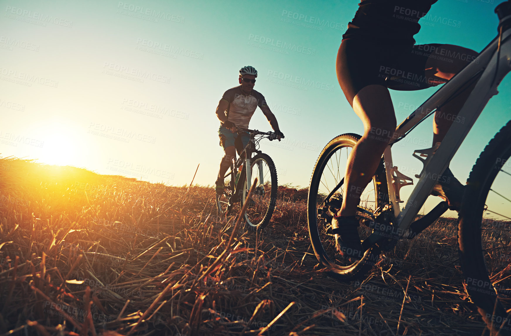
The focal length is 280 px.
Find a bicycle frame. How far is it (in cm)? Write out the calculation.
Pixel: (248, 161)
Edges: (247, 189), (252, 130)
Size in the image = sqrt((252 - 247)**2 + (189 - 130)**2) = 59 px
Real size ~ 49.1 cm
Distance from the camera = focal length * real size / size in the image = 280 * 49.1 / 59 = 233.0 cm
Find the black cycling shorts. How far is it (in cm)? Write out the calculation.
Pixel: (384, 66)
Edges: (338, 66), (444, 80)
Size in the image = sqrt((444 - 338)**2 + (80 - 66)**2) = 107 px
Real size ~ 45.3 cm
Distance from the camera = focal length * real size / size in the image = 280 * 45.3 / 107 = 118.5 cm
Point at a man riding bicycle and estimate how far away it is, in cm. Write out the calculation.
Pixel: (240, 118)
Edges: (218, 192), (253, 67)
Size in the image = sqrt((253 - 218)**2 + (192 - 67)**2) = 130 px
Real size ~ 125.8 cm
Distance from the camera = focal length * real size / size in the image = 280 * 125.8 / 130 = 271.0 cm
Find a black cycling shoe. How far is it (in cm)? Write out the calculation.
Pixel: (347, 236)
Edges: (340, 216), (355, 258)
Size in the image = sqrt((355 - 340)**2 + (258 - 216)**2) = 45 px
Real size ~ 18.5 cm
Distance from the camera = focal length * real size / size in the image = 280 * 18.5 / 45 = 115.1 cm
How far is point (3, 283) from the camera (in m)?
0.70
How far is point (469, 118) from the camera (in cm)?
90.7
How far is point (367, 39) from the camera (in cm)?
120.0
